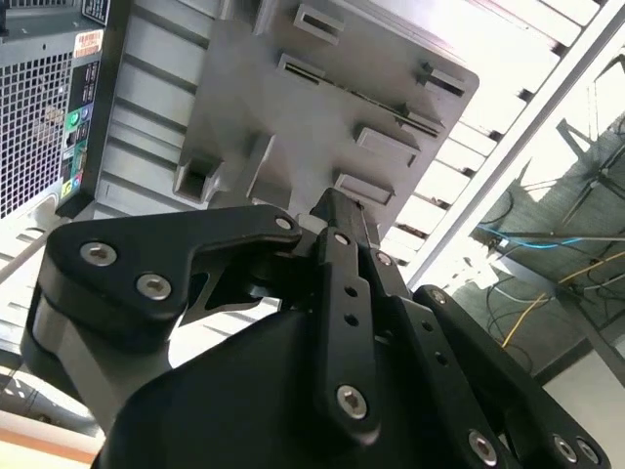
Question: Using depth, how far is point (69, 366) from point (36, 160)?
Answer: Around 268 millimeters.

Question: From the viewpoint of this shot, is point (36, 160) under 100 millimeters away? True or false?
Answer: False.

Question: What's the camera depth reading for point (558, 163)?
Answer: Around 1202 millimeters.

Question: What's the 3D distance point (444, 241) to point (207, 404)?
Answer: Around 384 millimeters.

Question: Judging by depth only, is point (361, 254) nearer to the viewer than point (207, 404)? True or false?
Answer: False.

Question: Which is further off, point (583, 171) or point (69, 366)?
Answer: Point (583, 171).

